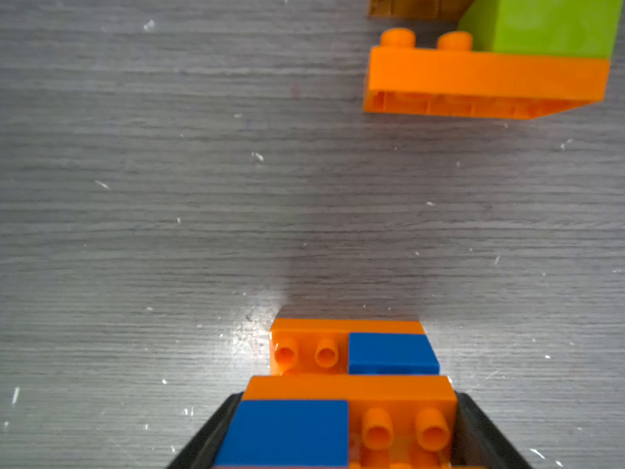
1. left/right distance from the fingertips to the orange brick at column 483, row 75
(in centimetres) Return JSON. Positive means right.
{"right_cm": 3.3}
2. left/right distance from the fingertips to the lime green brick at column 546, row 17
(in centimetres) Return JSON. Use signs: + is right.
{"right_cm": 4.7}
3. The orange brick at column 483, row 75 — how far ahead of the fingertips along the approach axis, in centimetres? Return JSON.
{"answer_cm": 2.4}
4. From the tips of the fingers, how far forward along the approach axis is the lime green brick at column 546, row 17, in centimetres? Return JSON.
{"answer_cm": 2.7}
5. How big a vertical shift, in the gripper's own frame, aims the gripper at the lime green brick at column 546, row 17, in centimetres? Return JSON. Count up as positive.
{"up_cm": 10.2}
